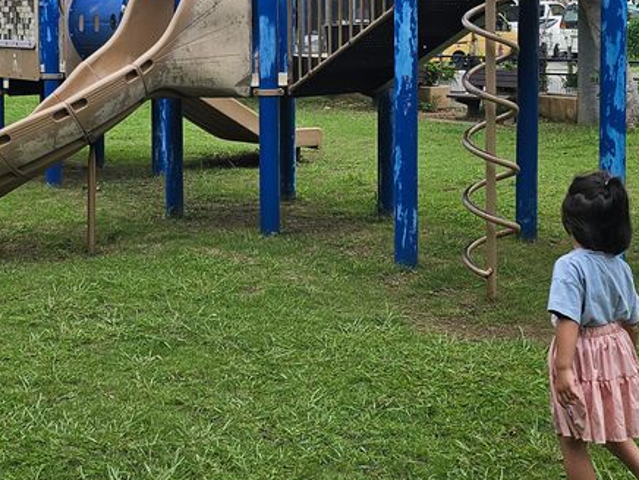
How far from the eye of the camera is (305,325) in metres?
5.46

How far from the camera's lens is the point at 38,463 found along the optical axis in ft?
12.2

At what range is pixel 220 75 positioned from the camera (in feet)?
24.8

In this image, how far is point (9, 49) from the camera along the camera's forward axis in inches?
424

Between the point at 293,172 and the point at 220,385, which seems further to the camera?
the point at 293,172

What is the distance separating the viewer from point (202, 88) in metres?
7.51

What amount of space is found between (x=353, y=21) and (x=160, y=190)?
348 centimetres

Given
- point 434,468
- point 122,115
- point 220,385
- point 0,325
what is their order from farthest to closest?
1. point 122,115
2. point 0,325
3. point 220,385
4. point 434,468

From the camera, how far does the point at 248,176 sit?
35.6 feet

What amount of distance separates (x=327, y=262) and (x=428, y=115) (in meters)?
11.0

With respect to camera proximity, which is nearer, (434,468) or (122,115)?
(434,468)

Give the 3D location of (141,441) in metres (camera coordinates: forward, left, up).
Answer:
(3.95, 0.67, -0.74)

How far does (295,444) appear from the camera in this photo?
396 cm

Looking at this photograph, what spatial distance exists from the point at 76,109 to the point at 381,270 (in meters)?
2.28

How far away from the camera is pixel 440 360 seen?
16.1 feet

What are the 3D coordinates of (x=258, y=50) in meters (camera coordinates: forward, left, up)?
(7.68, 0.45, 1.41)

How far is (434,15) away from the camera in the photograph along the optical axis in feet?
25.4

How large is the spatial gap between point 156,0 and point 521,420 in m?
5.56

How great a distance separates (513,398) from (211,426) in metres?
1.26

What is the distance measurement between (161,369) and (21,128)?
2.73m

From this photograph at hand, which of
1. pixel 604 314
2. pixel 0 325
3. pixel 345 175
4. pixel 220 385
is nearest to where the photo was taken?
pixel 604 314

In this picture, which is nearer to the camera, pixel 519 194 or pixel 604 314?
pixel 604 314

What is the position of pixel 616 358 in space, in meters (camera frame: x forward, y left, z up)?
(3.23, -0.86, -0.34)
